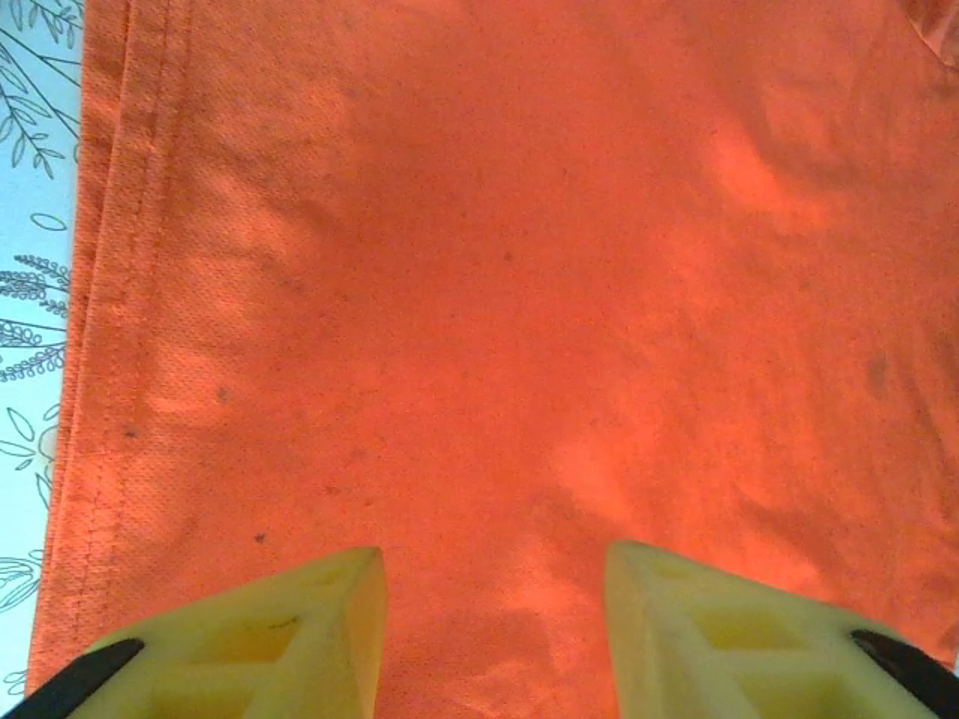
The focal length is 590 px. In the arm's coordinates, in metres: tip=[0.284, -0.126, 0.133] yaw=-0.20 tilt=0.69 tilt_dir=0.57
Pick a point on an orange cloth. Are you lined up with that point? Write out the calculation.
Orange cloth: at (487, 291)
Going straight down, the gripper lands at: (316, 467)
Error right in the image: about 0.065 m
Error up in the image: about 0.061 m
Image right, in the arm's axes = (cos(yaw), sin(yaw)) = (cos(-0.20), sin(-0.20)) = (0.980, -0.199)
Image up, in the arm's axes = (-sin(yaw), cos(yaw)) = (0.199, 0.980)
Move = error right * image right + error up * image up = 0.065 * (0.980, -0.199) + 0.061 * (0.199, 0.980) = (0.076, 0.047) m
Target = tip + move = (0.284, -0.126) + (0.076, 0.047) = (0.360, -0.079) m
Distance to move = sqrt(0.076^2 + 0.047^2) = 0.089 m
Lined up (within 0.02 m)? 0.089 >= 0.02, so no
